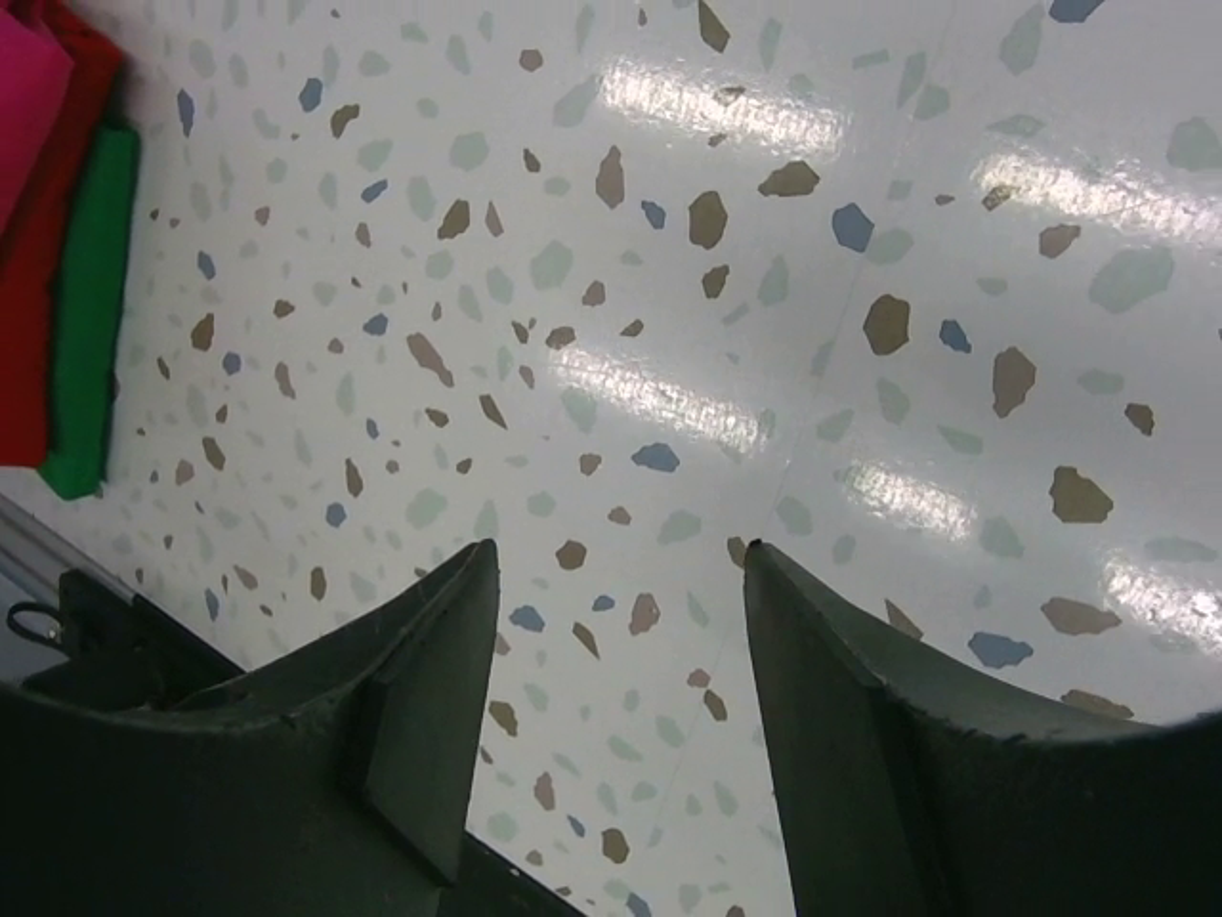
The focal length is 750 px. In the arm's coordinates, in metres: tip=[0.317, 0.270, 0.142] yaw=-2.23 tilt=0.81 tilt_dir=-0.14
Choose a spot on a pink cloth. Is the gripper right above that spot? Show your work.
Pink cloth: at (35, 67)
Going straight down, the gripper lands at: (799, 456)
Error right in the image ≈ -0.338 m
Error up in the image ≈ 0.160 m
Image right, in the arm's axes = (cos(yaw), sin(yaw)) = (cos(-2.23), sin(-2.23)) = (-0.612, -0.790)
Image up, in the arm's axes = (-sin(yaw), cos(yaw)) = (0.790, -0.612)
Move = error right · image right + error up · image up = -0.338 · (-0.612, -0.790) + 0.160 · (0.790, -0.612) = (0.333, 0.169) m
New position = tip + move = (0.317, 0.270) + (0.333, 0.169) = (0.650, 0.439) m
Length of the move = √(0.333² + 0.169²) = 0.373 m
Lined up (within 0.02 m)? 0.373 ≥ 0.02, so no
